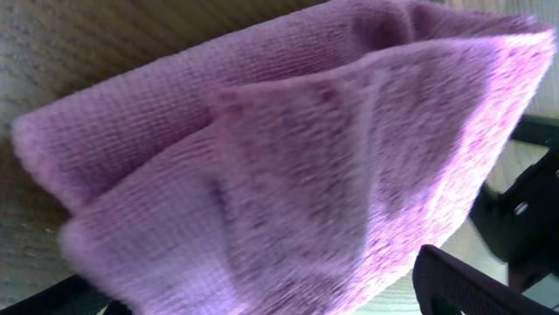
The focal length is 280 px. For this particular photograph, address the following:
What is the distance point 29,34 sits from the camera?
0.205 ft

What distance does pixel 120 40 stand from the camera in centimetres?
7.2

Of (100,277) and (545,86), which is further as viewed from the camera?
(545,86)

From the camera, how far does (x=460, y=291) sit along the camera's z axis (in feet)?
0.23

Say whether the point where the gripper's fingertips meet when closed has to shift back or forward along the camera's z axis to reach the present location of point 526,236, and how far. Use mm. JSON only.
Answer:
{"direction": "forward", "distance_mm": 28}

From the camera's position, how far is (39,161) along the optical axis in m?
0.07

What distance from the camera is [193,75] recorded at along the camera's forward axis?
78 millimetres

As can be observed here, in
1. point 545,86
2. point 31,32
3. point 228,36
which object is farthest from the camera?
point 545,86

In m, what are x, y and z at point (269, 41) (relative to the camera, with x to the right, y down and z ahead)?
(-0.004, -0.035, 0.086)

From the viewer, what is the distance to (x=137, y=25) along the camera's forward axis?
7.3cm

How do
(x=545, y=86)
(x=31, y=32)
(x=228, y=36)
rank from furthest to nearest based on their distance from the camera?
1. (x=545, y=86)
2. (x=228, y=36)
3. (x=31, y=32)

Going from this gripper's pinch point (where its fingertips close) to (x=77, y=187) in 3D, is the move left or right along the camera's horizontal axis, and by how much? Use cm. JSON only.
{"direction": "left", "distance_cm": 5.2}

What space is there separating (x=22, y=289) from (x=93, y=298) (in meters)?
0.03

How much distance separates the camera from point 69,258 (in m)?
0.08

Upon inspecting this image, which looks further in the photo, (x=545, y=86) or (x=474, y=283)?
(x=545, y=86)

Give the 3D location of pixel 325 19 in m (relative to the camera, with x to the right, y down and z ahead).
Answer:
(0.015, -0.046, 0.094)

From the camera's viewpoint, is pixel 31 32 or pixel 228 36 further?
pixel 228 36

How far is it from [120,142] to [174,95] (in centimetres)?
1.8

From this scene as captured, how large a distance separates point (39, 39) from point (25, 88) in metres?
0.01

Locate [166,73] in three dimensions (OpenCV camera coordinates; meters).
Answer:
(-0.031, -0.023, 0.076)

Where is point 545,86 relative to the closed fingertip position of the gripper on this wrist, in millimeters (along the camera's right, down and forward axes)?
(278, -109, 200)

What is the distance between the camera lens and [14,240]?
0.246 ft

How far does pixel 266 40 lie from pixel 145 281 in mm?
78

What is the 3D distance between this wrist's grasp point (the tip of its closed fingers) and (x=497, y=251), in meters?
0.11

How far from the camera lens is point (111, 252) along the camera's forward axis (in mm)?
71

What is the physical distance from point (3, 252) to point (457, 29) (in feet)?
0.55

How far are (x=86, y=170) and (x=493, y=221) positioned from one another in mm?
166
